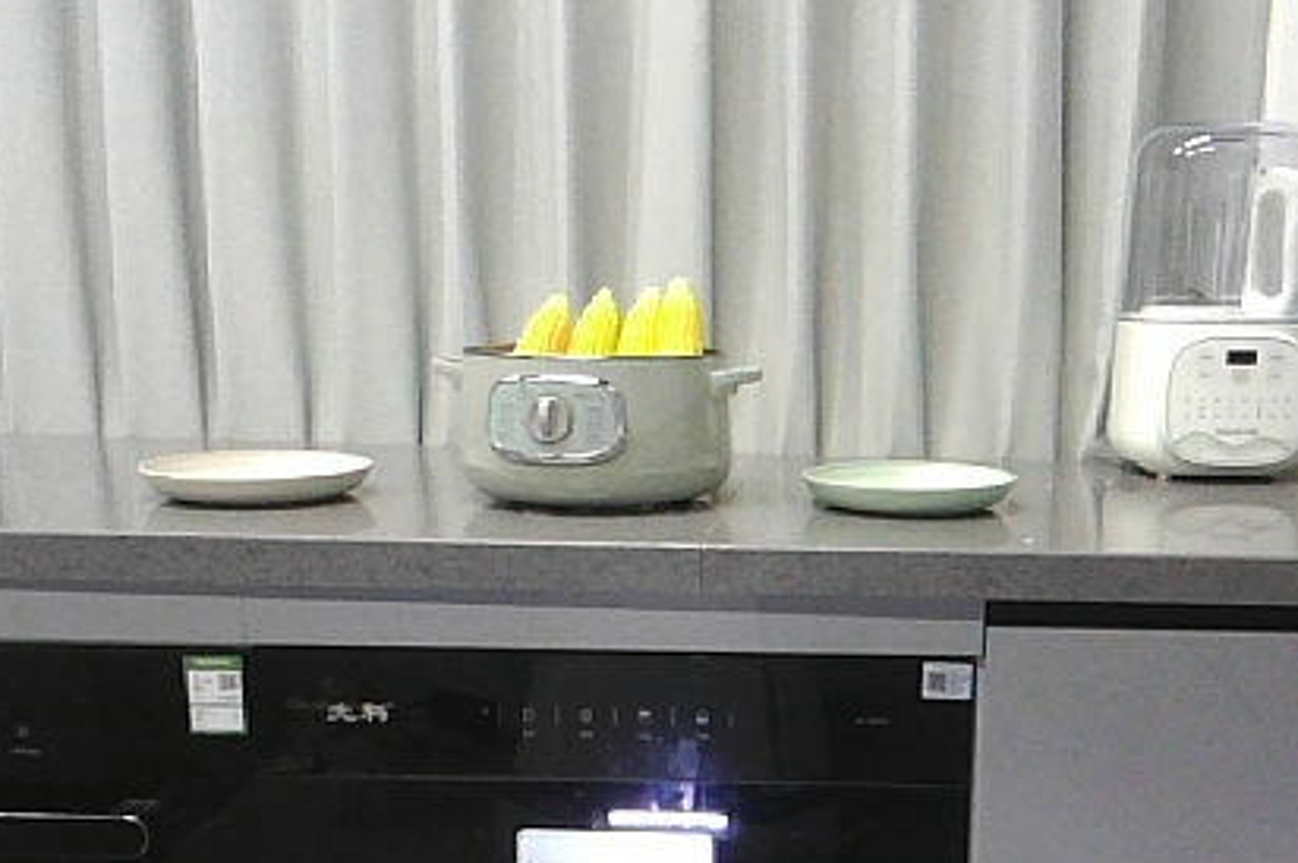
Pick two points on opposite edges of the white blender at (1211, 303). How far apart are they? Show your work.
Actual span ~ 36.2 cm
Edge pixels: (1207, 475), (1217, 129)
Span in pixels = sqrt((1217 - 1207)**2 + (475 - 129)**2) = 346 px
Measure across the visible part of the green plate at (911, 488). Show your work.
Actual span ~ 17.8 cm
Edge pixels: (811, 488), (1009, 488)
Span in pixels = 1009 - 811 = 198 px
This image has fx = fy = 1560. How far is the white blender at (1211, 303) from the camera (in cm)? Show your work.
Distance from the camera = focal length * actual span / span in pixels = 1560 * 36.2 / 346 = 163.2 cm
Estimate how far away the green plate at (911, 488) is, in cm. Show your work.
Distance from the camera = focal length * actual span / span in pixels = 1560 * 17.8 / 198 = 140.2 cm
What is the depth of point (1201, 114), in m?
1.788
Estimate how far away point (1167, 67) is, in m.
1.763
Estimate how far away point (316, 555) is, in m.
1.231
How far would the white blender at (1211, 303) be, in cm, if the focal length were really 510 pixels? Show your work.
Distance from the camera = focal length * actual span / span in pixels = 510 * 36.2 / 346 = 53.4 cm
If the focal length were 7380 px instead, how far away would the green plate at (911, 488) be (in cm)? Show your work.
Distance from the camera = focal length * actual span / span in pixels = 7380 * 17.8 / 198 = 663.5 cm
